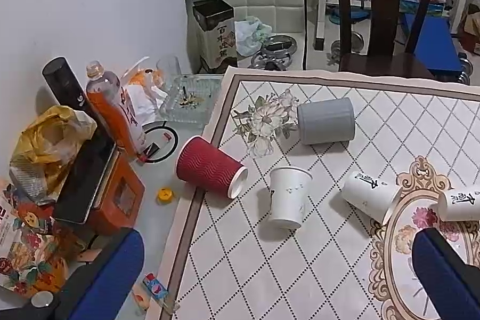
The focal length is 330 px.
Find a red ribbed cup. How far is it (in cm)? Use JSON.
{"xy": [203, 166], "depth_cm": 55.5}
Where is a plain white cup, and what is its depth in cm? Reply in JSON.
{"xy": [289, 182], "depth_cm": 53.3}
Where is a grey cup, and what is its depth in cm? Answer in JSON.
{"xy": [322, 122], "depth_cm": 60.5}
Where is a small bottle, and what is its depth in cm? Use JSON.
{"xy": [106, 93], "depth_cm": 53.4}
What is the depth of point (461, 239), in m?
0.501
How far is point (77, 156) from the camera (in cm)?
51.1
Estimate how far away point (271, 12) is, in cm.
143.2
